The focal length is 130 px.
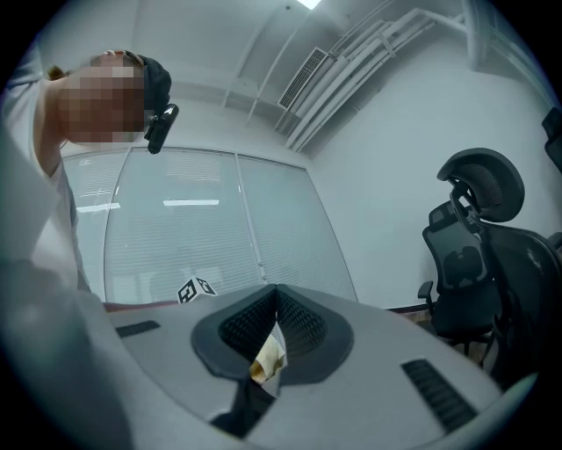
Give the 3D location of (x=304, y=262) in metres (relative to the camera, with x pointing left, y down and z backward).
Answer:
(-0.219, 0.372, -1.216)

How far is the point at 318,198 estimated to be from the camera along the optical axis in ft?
5.926

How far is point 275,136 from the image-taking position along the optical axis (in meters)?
1.964

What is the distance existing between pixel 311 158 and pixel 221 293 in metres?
2.333

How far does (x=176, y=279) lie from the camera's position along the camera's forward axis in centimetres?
67.2

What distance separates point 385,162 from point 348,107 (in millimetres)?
1115

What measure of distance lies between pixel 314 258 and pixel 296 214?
504mm

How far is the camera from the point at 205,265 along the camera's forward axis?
0.802m

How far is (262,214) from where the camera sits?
1213 millimetres

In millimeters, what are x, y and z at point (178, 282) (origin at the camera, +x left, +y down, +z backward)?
(641, 373, -670)

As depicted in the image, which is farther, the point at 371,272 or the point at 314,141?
the point at 314,141

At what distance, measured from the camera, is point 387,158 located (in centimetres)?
121.4

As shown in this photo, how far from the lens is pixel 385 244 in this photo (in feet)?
4.131

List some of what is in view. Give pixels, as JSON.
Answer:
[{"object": "small pale scrap", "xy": [269, 355]}]

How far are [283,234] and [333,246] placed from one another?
702 millimetres

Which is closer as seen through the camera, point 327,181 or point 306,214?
point 306,214

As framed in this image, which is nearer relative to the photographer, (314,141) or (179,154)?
(179,154)

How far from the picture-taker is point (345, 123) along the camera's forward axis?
5.294 feet
